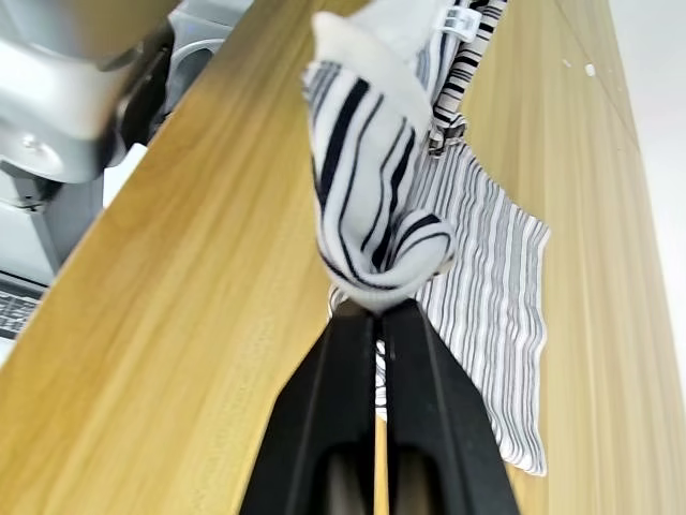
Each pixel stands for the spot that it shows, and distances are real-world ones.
[request] How much distance lies between the spot at column 205, row 249 and the spot at column 136, row 118, point to point?
[reply] Approximately 11.3 centimeters
[request] depth check: the spot at column 140, row 343 vs the spot at column 205, row 249, which is farther
[reply] The spot at column 205, row 249
[request] Please report the distance between the lens and the spot at column 136, row 118.
[reply] Approximately 22.7 centimeters
[request] At what distance from the camera does the spot at column 15, row 349 appear?
[reply] Approximately 14.4 centimeters
